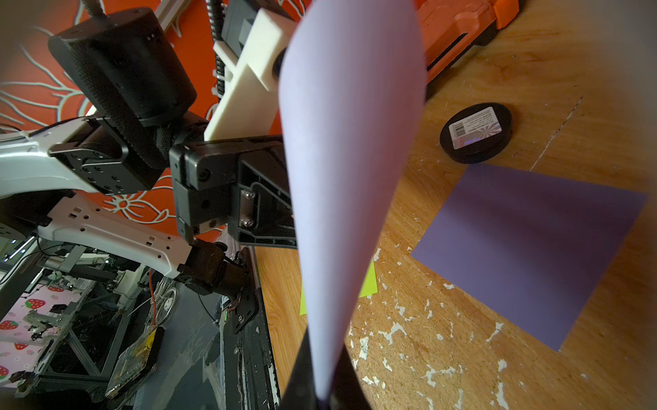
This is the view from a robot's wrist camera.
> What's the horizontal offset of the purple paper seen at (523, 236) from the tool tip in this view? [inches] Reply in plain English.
To line the gripper up with the purple paper seen at (523, 236), it needs to move 8.1 inches right.
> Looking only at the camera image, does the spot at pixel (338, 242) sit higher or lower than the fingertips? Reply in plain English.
In the camera image, the spot at pixel (338, 242) appears higher than the fingertips.
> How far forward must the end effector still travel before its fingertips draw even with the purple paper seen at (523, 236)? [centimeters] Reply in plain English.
The gripper's remaining advance to be level with the purple paper seen at (523, 236) is 13.3 centimeters.
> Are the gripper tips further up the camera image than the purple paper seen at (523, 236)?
No.
